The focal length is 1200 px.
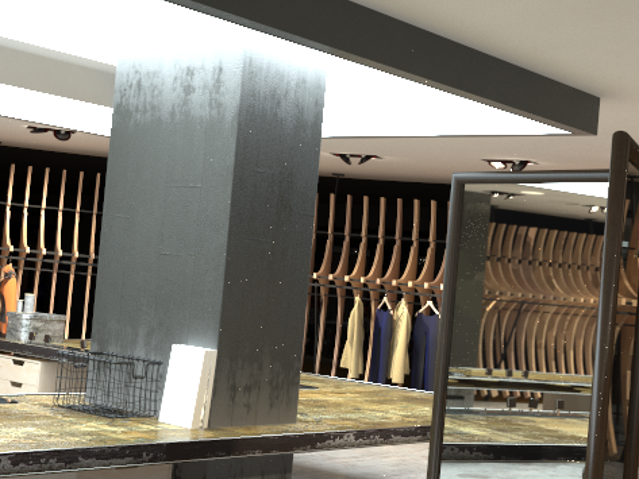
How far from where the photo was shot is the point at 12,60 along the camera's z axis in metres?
7.56

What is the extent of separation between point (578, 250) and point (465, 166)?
8611 millimetres

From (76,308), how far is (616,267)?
79.7 feet

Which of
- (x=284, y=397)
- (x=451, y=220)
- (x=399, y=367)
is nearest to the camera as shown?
(x=451, y=220)

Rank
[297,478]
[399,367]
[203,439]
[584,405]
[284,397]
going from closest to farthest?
[584,405] → [203,439] → [284,397] → [297,478] → [399,367]

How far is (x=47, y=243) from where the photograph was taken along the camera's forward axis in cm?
2772

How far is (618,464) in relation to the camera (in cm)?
335

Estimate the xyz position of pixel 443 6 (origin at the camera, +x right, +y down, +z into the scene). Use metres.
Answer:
(0.57, -1.07, 5.54)

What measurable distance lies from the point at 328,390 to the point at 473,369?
3.96 metres

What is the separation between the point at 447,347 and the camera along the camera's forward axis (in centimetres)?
423

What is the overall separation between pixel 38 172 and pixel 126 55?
14625 millimetres

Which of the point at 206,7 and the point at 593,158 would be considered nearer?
the point at 206,7

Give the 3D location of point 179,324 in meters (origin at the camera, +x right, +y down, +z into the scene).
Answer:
(-0.67, 0.41, 5.71)

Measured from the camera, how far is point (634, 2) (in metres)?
5.20

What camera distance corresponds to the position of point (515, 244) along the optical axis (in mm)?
4045

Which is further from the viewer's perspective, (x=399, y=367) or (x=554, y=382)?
(x=399, y=367)

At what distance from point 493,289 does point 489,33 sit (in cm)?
229

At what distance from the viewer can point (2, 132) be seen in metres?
12.9

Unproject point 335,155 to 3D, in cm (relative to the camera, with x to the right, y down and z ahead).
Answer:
(16, -86, 1237)

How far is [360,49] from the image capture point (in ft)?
18.6

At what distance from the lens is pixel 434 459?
421 cm

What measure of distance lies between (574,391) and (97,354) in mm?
2781

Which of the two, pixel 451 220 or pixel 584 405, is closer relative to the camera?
pixel 584 405
